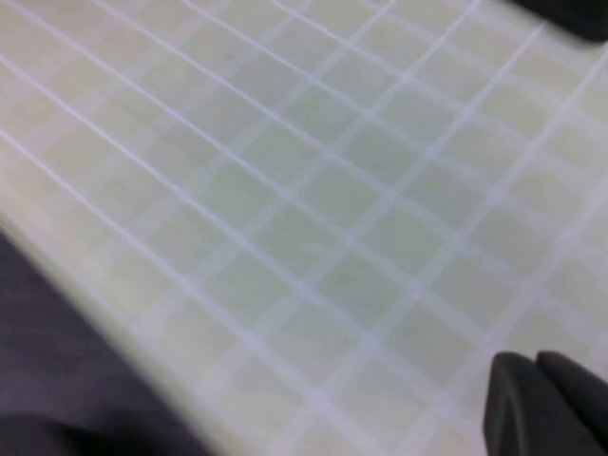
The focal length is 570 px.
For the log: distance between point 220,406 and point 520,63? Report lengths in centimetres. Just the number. 29.3
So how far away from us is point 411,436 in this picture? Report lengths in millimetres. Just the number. 278
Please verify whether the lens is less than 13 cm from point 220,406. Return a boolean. False
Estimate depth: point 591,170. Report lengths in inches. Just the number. 13.8
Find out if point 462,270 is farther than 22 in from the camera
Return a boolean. False
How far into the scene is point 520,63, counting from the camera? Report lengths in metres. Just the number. 0.389
